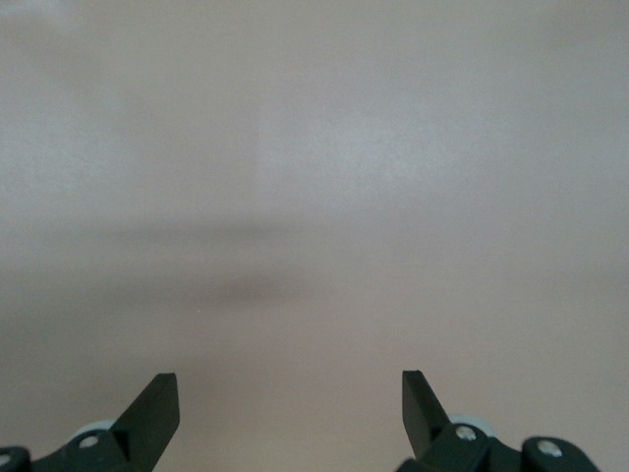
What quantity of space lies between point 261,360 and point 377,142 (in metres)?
0.398

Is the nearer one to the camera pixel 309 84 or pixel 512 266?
pixel 309 84

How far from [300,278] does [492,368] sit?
0.364 metres

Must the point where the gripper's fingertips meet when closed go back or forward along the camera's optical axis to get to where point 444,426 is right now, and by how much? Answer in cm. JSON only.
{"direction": "back", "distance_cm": 5.1}

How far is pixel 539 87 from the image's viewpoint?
0.577 m

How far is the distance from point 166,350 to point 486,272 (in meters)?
0.538

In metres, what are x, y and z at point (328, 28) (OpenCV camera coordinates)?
(0.017, -0.311, 0.561)

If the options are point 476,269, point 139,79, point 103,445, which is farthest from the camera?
point 476,269

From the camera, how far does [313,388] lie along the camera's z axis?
0.637 metres

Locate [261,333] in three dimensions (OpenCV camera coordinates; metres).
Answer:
(-0.090, 0.157, 0.622)

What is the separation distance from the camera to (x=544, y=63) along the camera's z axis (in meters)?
0.572

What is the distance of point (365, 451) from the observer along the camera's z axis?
0.656 m

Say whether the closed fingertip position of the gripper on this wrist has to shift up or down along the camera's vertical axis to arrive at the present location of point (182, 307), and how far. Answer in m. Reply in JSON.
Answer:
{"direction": "down", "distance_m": 0.053}

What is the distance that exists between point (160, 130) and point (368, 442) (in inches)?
24.23

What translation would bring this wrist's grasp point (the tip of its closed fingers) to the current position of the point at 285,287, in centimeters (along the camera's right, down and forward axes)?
(-4.0, 2.1, 44.9)

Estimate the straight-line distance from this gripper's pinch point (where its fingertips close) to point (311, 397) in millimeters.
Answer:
520

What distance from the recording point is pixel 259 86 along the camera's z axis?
0.569 m

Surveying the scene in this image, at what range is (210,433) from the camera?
642 mm

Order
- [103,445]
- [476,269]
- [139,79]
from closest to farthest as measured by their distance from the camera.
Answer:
1. [103,445]
2. [139,79]
3. [476,269]

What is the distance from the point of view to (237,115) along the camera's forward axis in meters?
0.574

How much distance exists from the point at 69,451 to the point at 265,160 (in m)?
0.515

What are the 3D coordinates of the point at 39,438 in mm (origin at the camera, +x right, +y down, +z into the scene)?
(-464, 336, 631)

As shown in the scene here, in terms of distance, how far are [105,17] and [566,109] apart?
2.320ft

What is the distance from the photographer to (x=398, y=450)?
2.159 ft

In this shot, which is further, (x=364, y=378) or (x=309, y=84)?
(x=364, y=378)

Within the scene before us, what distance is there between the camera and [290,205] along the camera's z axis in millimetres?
595
